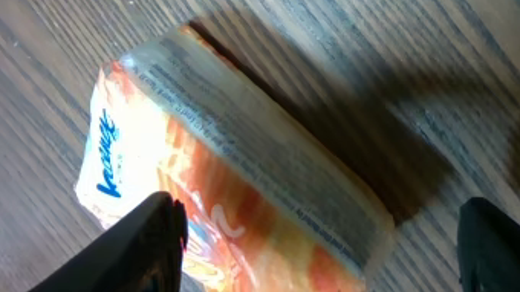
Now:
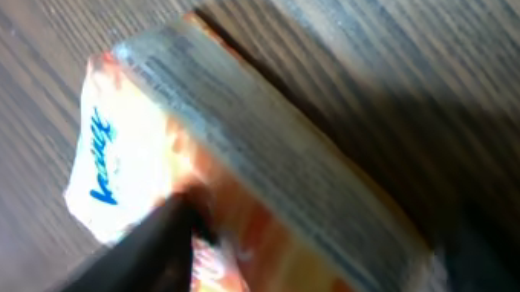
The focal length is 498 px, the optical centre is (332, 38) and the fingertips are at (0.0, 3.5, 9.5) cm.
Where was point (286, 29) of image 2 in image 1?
[272, 42]
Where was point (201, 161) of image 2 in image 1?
[199, 153]
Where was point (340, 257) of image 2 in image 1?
[318, 227]
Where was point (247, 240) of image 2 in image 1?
[238, 219]
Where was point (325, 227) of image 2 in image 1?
[305, 203]
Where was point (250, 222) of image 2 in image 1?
[241, 203]
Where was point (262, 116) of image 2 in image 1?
[250, 114]
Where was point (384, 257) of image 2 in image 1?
[355, 227]
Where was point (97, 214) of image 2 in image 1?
[103, 206]
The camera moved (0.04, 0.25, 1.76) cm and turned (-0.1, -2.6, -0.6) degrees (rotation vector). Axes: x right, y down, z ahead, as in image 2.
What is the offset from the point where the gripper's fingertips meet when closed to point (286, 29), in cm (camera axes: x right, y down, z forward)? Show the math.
Same point in image 1: (272, 42)
Lens distortion: small, but the shift is too small to rely on once the turn is undone
Depth ~ 10.3 cm
Right of the camera = (x - centre x) * depth / focal length = (286 - 332) * 10.3 / 498 = -1.0 cm
Down from the camera = (y - centre y) * depth / focal length = (29 - 38) * 10.3 / 498 = -0.2 cm
Offset = (right, down, depth) - fingertips = (-1.0, -0.2, 10.3) - (0.0, 3.5, 9.5) = (-1.0, -3.7, 0.8) cm
Between the fingers? no
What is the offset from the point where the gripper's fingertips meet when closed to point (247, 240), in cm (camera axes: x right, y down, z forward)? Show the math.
Same point in image 1: (238, 219)
Lens distortion: small
Corrected for the turn = (238, 219) rotated by (0.1, 2.6, 0.6) degrees = (259, 216)
Disparity in y = 216 - 240 = -24 px
Pixels from centre = 216 - 38 = 178 px
Depth = (focal length * move down - pixels from centre * move ahead) / disparity = (498 * 0.25 - 178 * 1.76) / (-24) = (124.5 - 313.28) / (-24) = -188.78 / (-24) = 7.9 cm
Right of the camera = (x - centre x) * depth / focal length = (247 - 332) * 7.9 / 498 = -1.3 cm
Down from the camera = (y - centre y) * depth / focal length = (240 - 38) * 7.9 / 498 = 3.2 cm
Offset = (right, down, depth) - fingertips = (-1.3, 3.2, 7.9) - (0.0, 3.5, 9.5) = (-1.3, -0.3, -1.6) cm
Between the fingers? yes
